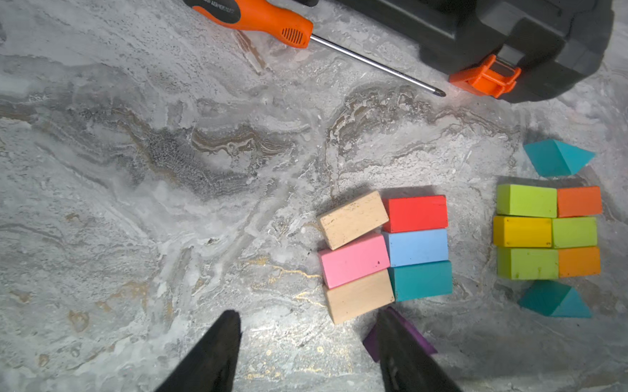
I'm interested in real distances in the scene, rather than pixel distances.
How far are point [414, 376] and point [180, 90] from each other? Roughly is fine.
=> 23 cm
How far into the scene is point [414, 376], counting from the camera? Roughly is fine.
=> 7 cm
what's the real distance point [301, 185] to point [192, 344]
Roughly is fine.
=> 15 cm
